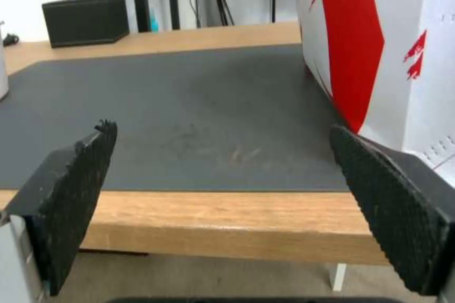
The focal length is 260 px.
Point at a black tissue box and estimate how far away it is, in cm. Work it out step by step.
Position in the image: (91, 20)
Edges: (47, 26), (127, 16)
Size in the image = √((127 - 47)² + (26 - 16)²) = 81 px
Physical size ≈ 22.8 cm
Depth = focal length × physical size / size in the image = 260 × 22.8 / 81 = 73.2 cm
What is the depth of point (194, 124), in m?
0.314
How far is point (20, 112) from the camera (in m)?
0.388
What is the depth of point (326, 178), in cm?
22.6
